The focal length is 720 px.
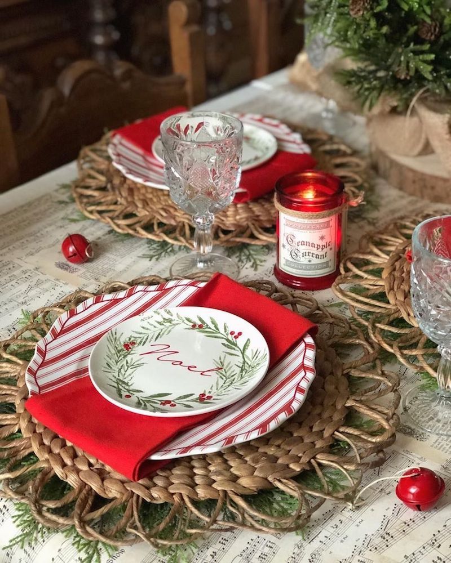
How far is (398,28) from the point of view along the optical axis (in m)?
1.06

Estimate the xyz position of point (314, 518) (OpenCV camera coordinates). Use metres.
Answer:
(0.07, 0.20, 0.61)

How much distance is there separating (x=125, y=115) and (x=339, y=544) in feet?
3.62

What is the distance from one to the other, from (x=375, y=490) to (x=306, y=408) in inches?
3.9

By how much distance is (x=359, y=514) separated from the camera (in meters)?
0.61

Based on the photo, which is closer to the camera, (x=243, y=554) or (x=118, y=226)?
(x=243, y=554)

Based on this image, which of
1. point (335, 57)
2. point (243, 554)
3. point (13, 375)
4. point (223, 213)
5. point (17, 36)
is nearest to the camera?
point (243, 554)

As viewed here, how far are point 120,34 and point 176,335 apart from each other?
2016 mm

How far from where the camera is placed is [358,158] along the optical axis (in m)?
1.21

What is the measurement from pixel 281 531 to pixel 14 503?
0.77 feet

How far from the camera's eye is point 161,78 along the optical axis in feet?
5.02

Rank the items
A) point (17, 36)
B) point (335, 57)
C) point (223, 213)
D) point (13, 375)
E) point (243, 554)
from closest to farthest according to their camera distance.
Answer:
point (243, 554) < point (13, 375) < point (223, 213) < point (335, 57) < point (17, 36)

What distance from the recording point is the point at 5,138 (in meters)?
1.28

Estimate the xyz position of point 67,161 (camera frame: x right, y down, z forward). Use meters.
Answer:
(-0.32, -0.24, 1.46)

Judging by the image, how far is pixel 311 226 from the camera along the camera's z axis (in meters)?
0.89

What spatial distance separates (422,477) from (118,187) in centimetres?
69

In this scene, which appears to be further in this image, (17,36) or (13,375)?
(17,36)

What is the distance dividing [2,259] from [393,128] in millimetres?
628

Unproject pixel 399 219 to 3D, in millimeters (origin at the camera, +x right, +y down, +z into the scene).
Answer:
(253, -90, 1052)

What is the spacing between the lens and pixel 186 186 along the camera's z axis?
90 centimetres

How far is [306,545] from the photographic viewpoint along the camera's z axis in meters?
0.58

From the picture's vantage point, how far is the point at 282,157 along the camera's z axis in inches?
45.0

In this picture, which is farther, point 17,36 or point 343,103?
point 17,36
